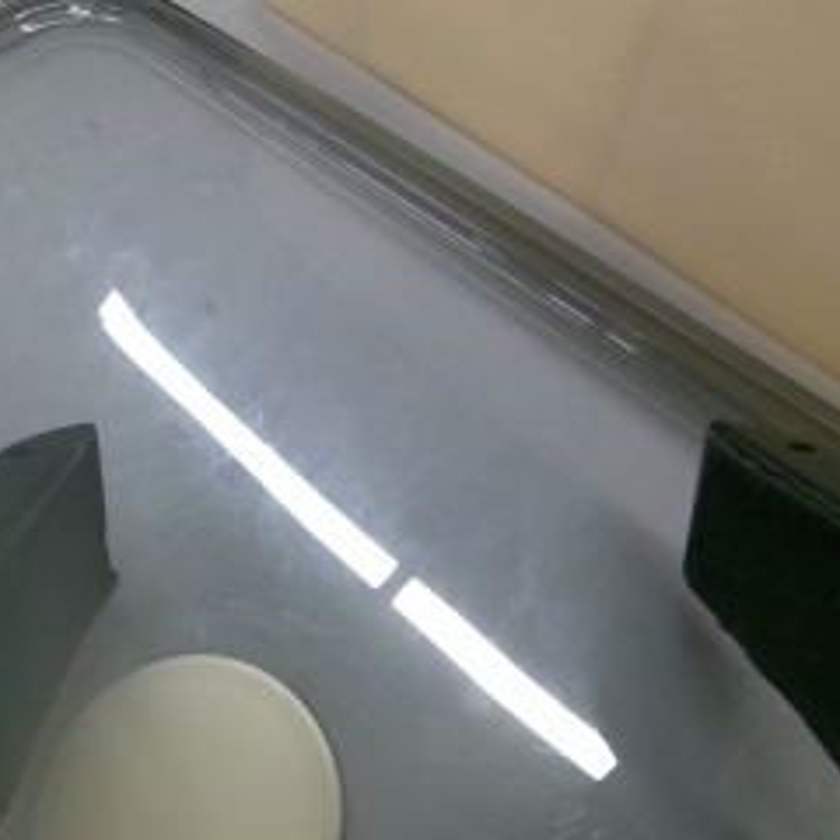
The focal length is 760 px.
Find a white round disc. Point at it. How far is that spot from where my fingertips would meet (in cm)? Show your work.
Where the fingertips would meet: pixel (391, 463), depth ≈ 11.2 cm
White round disc: pixel (194, 757), depth ≈ 9.2 cm
Ahead = object depth - fingertip depth = 9.2 - 11.2 = -2.0 cm
Right of the fingertips ≈ -2.5 cm
Down from the fingertips ≈ 3.4 cm
Total distance = √(ahead² + right² + down²) = √((-2.0)² + (-2.5)² + 3.4²) = 4.7 cm
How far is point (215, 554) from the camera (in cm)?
10.8
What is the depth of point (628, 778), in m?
0.093
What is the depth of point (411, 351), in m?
0.125
